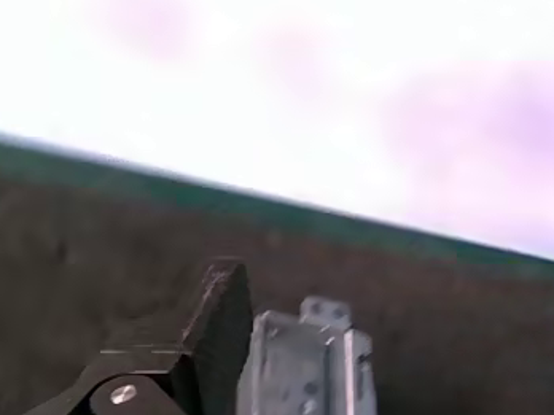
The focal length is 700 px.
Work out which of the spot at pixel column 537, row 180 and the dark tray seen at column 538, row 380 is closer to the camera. It looks like the dark tray seen at column 538, row 380 is nearer.
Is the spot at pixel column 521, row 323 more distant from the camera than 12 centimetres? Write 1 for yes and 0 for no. 1
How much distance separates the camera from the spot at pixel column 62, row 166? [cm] 26.9 centimetres.
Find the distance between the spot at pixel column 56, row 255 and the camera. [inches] I'd say 9.7 inches.
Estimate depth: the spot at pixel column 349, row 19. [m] Somewhere near 0.579 metres.
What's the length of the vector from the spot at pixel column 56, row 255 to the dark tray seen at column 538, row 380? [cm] Approximately 18.6 centimetres.
